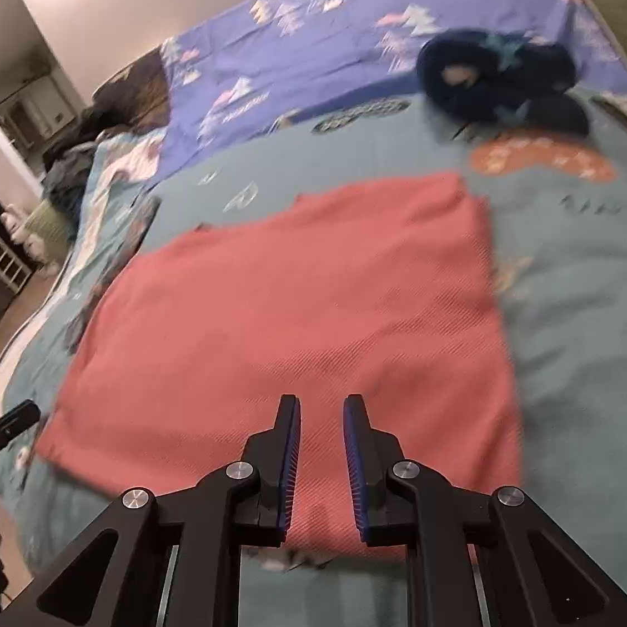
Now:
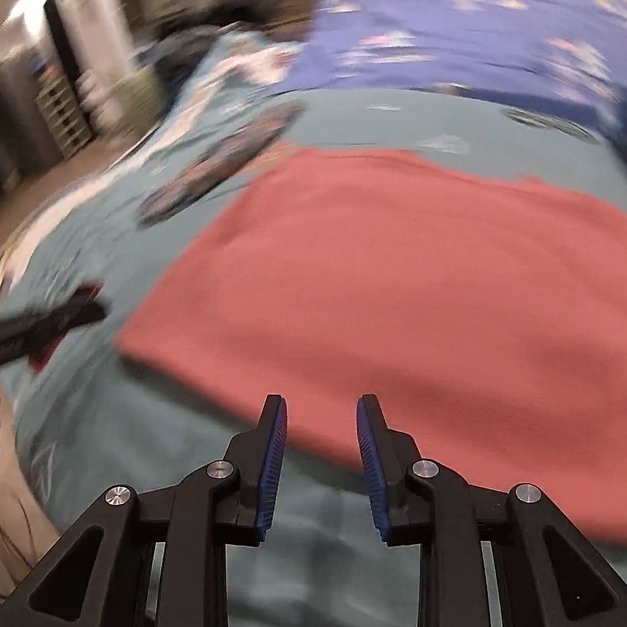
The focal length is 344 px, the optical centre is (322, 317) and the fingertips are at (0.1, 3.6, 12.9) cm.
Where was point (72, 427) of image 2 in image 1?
[40, 521]
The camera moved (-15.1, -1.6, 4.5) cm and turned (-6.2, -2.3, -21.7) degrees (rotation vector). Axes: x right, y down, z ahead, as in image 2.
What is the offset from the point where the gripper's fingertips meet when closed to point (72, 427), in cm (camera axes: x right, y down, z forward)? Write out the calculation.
Match in image 1: (40, 521)
Lens distortion: too large to triangulate
Depth by eye ≈ 19.0 cm
Right of the camera ≈ -18.1 cm
Down from the camera ≈ 8.0 cm
From the fingertips = (right, down, depth) - fingertips = (-18.1, 8.0, 19.0) - (0.1, 3.6, 12.9) = (-18.2, 4.4, 6.1) cm
Between the fingers? no
